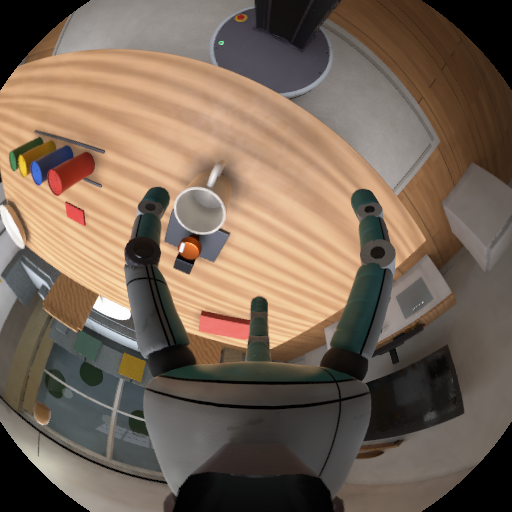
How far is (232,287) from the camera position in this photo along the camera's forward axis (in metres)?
0.54

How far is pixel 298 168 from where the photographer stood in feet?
1.00

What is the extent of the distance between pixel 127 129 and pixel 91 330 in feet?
10.23

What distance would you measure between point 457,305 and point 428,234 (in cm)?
110.1

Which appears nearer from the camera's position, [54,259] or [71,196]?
[71,196]

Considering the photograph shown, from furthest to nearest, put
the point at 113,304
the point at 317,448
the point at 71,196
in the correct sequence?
the point at 113,304
the point at 71,196
the point at 317,448

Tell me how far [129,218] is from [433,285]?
2.31 metres

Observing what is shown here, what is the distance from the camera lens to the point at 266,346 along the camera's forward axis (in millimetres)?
111

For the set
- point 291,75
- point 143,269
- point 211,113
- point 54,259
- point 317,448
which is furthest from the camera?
point 54,259

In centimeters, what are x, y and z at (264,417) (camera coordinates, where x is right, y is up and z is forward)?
(0.1, -2.7, 2.3)

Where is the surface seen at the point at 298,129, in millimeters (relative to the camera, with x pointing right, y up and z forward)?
(72, 214, 254)

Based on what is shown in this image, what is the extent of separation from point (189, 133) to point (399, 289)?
227.0 centimetres

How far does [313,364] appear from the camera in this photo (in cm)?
294.0

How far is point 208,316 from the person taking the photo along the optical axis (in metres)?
0.64

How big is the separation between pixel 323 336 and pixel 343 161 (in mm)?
2956

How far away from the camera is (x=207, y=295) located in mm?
578

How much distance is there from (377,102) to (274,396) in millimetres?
1296

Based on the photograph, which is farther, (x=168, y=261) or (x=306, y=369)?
(x=168, y=261)

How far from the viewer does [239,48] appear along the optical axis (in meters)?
0.39

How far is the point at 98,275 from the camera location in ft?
1.80

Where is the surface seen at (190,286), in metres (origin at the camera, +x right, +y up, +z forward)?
(-0.207, -0.096, 0.549)

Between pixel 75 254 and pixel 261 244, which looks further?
pixel 75 254

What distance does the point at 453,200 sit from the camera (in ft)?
2.86
